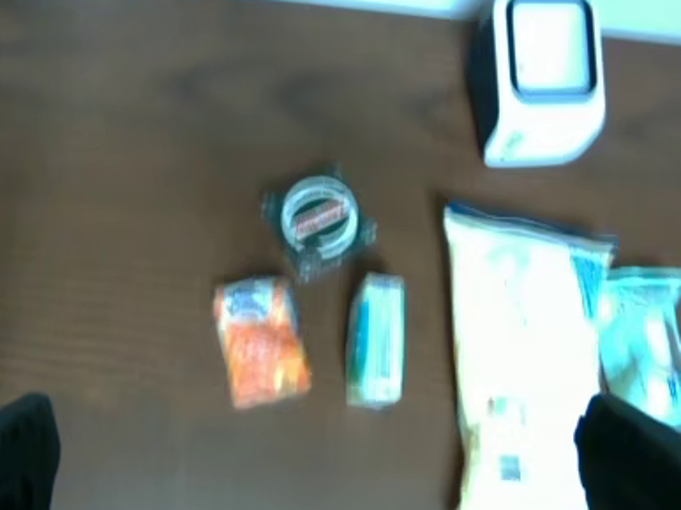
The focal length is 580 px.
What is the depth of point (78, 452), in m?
0.370
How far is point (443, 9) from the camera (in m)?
0.519
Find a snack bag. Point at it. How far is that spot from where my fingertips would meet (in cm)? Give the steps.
Where the fingertips would meet: at (307, 428), depth ≈ 9.5 cm
Snack bag: at (256, 315), depth ≈ 39.0 cm
Ahead = object depth - fingertip depth = 39.0 - 9.5 = 29.5 cm
Right of the fingertips ≈ -3.7 cm
Down from the fingertips ≈ 2.7 cm
Distance = sqrt(ahead^2 + right^2 + down^2) = sqrt(29.5^2 + (-3.7)^2 + 2.7^2) = 29.9 cm
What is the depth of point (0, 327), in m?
0.390
